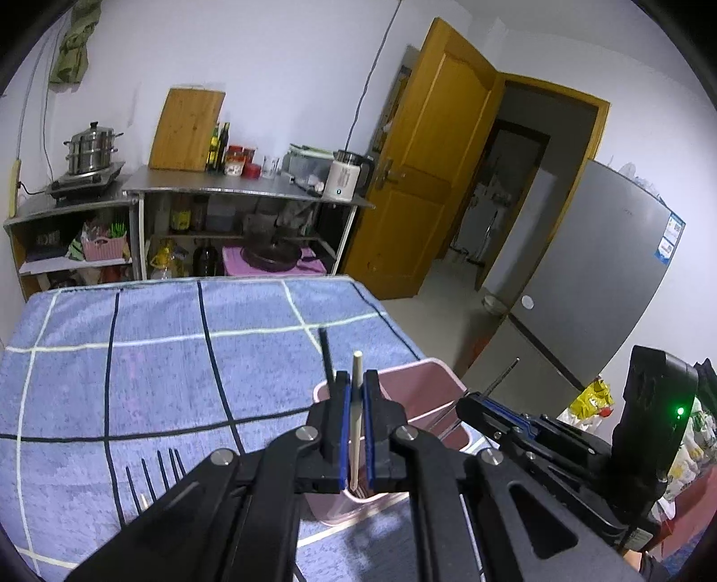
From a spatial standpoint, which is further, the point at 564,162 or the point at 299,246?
the point at 564,162

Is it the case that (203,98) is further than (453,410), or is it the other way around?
(203,98)

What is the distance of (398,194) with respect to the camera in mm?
1491

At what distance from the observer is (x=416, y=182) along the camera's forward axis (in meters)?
1.50

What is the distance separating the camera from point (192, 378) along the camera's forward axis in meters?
0.31

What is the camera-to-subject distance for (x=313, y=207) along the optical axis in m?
1.50

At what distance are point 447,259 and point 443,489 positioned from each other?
3.67 m

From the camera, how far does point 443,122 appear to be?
4.240 ft

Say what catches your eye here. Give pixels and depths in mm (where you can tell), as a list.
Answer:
- grey fridge [604, 278]
- black chopstick [326, 353]
- open orange door [426, 178]: 1519 mm
- pale wooden chopstick [356, 416]

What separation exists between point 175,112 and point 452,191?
1763 mm

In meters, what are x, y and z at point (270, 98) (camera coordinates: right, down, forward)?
(-0.440, -1.104, 1.097)

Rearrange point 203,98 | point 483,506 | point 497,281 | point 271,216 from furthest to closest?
1. point 497,281
2. point 271,216
3. point 203,98
4. point 483,506

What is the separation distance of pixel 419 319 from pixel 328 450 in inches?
78.21

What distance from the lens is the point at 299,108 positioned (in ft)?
3.98

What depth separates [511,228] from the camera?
8.239 feet

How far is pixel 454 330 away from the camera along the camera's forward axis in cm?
204.7

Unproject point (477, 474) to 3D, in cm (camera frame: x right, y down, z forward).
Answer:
(3.5, 4.7, 6.1)

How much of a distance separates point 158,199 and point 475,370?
5.680 feet
